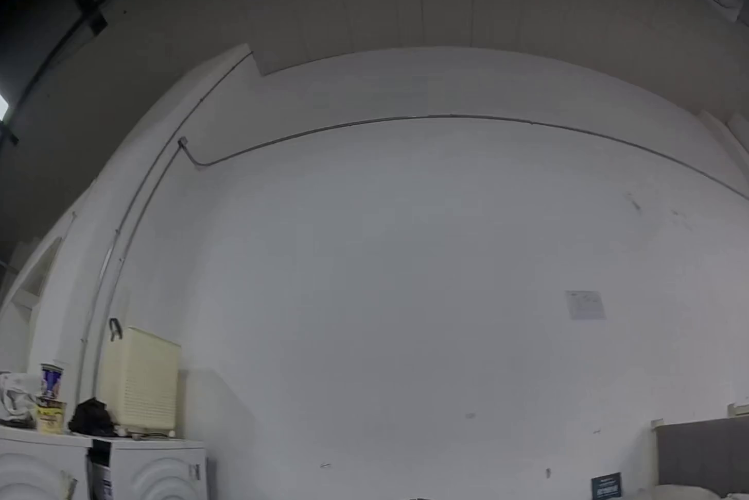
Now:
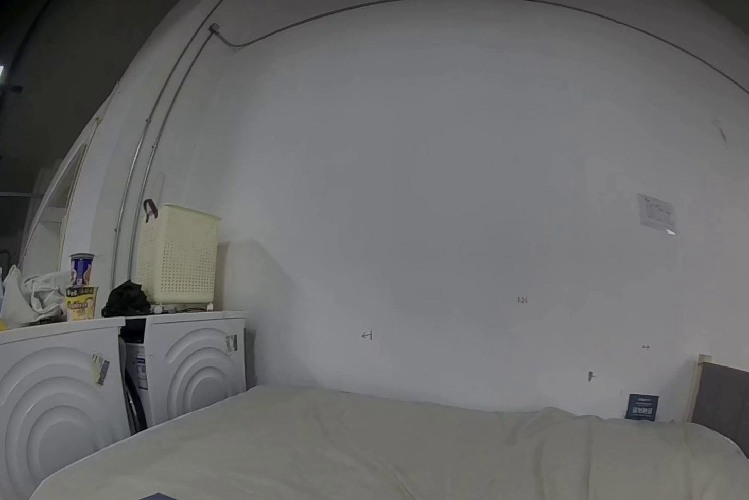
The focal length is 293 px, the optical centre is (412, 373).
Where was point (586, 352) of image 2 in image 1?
[539, 451]
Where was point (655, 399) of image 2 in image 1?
[617, 476]
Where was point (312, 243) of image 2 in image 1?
[267, 375]
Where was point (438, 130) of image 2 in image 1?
[378, 261]
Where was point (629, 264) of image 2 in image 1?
[567, 359]
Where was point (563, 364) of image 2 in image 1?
[519, 467]
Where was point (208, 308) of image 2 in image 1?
[170, 435]
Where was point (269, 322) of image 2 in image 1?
[229, 452]
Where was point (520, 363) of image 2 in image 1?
[477, 475]
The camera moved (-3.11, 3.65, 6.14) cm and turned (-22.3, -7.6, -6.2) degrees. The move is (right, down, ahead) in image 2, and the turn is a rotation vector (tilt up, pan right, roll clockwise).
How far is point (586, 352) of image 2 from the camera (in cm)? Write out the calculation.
Same point in image 1: (539, 451)
Lens distortion: too large to triangulate
Estimated depth: about 109.6 cm
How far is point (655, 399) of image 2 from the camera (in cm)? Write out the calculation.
Same point in image 1: (617, 476)
Lens distortion: too large to triangulate
Estimated depth: about 105.3 cm
